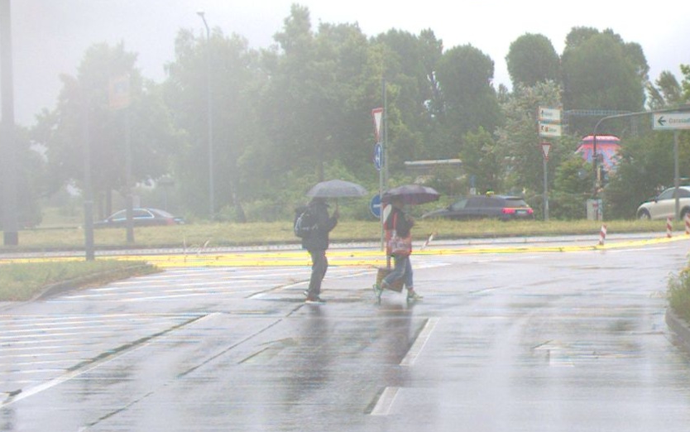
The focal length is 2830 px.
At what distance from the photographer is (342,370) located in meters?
41.0

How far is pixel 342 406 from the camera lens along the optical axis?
135 feet

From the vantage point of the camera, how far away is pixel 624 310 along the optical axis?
64.3 meters

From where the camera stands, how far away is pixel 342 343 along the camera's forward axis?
41.1m

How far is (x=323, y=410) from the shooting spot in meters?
41.4

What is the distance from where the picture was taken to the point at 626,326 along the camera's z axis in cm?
6463

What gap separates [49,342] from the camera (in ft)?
101

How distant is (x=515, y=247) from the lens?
206 ft
